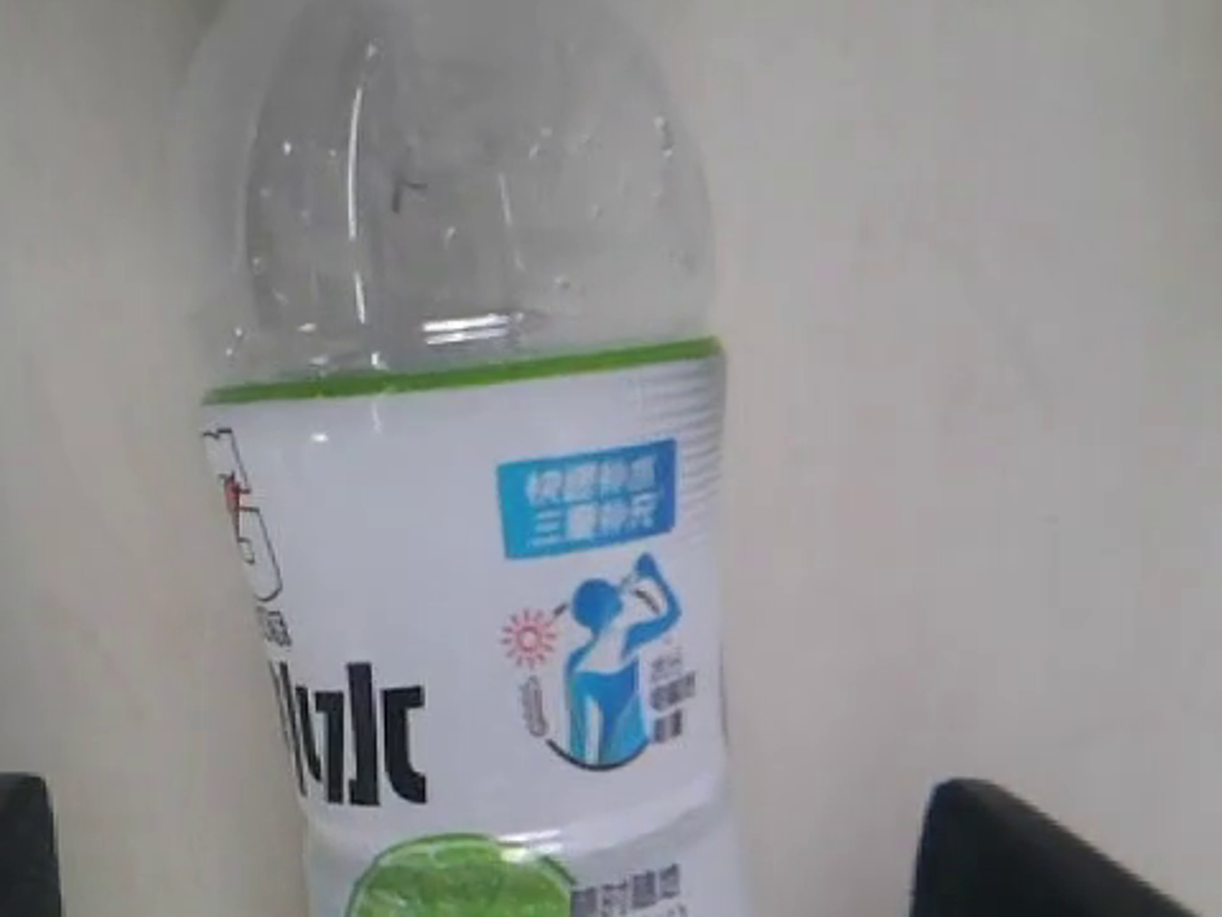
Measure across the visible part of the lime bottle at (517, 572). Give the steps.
Actual size ≈ 5.5 cm
Edge pixels: (255, 601), (715, 551)
Size in the image = √((715 − 255)² + (601 − 551)²) = 463 px
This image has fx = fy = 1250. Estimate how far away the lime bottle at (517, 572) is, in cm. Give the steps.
Distance = focal length × actual size ÷ size in the image = 1250 × 5.5 ÷ 463 = 14.8 cm
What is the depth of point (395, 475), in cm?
13.2
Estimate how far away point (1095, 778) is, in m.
0.253
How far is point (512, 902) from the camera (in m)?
0.141
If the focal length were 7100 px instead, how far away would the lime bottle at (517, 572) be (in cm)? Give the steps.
Distance = focal length × actual size ÷ size in the image = 7100 × 5.5 ÷ 463 = 84.3 cm
